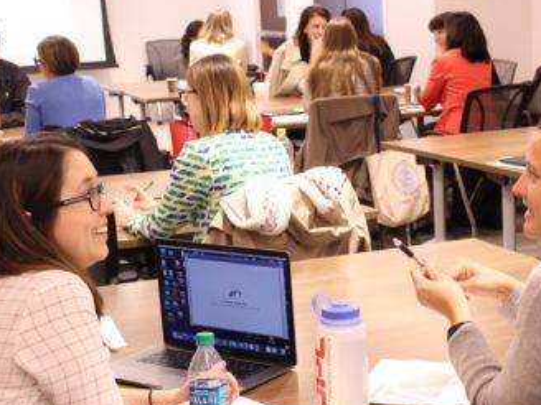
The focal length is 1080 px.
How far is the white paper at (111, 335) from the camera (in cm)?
242.8
